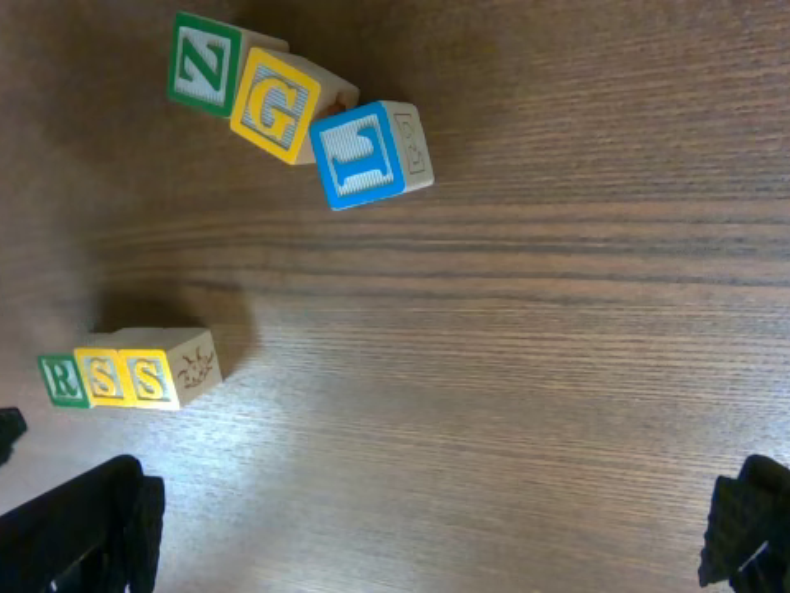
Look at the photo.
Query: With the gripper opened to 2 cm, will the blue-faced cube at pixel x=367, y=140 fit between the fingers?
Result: nope
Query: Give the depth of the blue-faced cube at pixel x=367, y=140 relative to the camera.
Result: approx. 17.6 cm
